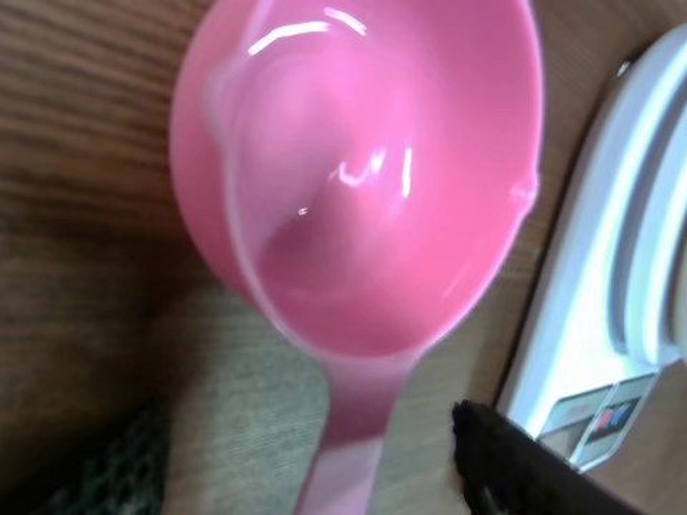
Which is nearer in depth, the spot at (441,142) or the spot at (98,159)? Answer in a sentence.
From the camera's viewpoint, the closer of the spot at (441,142) and the spot at (98,159) is the spot at (98,159).
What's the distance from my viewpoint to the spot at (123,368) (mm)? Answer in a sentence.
The spot at (123,368) appears at a camera distance of 89 mm.
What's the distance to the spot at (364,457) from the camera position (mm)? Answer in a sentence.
The spot at (364,457) lies at roughly 91 mm from the camera.
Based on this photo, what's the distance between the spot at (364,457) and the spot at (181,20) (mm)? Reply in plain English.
Straight-line distance, the spot at (364,457) to the spot at (181,20): 88 mm.
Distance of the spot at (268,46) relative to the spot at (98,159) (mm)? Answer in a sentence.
The direct distance between the spot at (98,159) and the spot at (268,46) works out to 36 mm.
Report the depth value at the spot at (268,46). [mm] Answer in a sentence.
The distance from the camera to the spot at (268,46) is 84 mm.
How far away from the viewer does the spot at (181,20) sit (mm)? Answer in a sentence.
In this image, the depth of the spot at (181,20) is roughly 80 mm.
